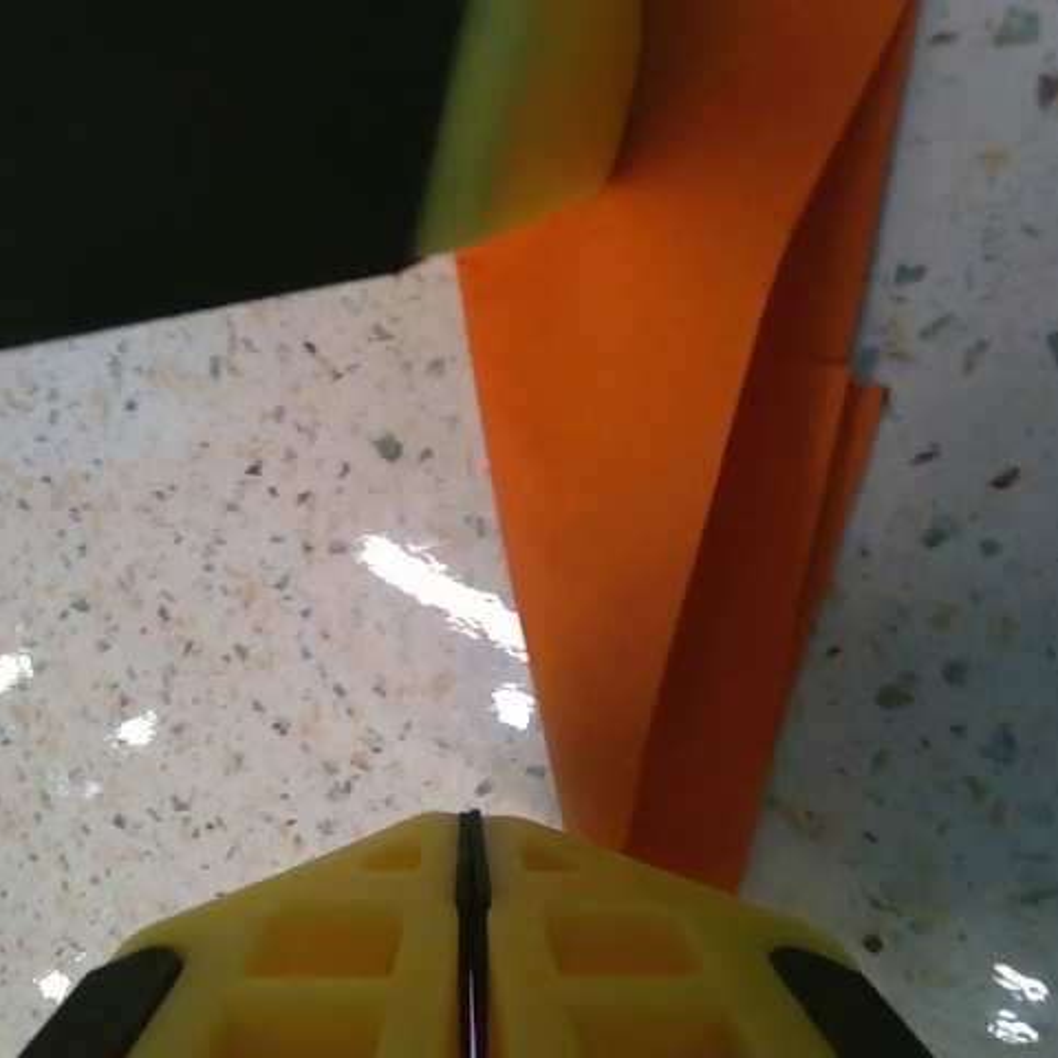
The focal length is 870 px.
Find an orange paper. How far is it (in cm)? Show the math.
Location: (679, 419)
Endpoints: (485, 419), (867, 448)
Size in pixels = sqrt((867 - 485)**2 + (448 - 419)**2) = 383 px
Real size ~ 4.0 cm
Depth = focal length * real size / size in pixels = 870 * 4.0 / 383 = 9.1 cm
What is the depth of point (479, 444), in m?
0.10
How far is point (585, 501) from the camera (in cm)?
9.3
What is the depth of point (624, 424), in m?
0.09
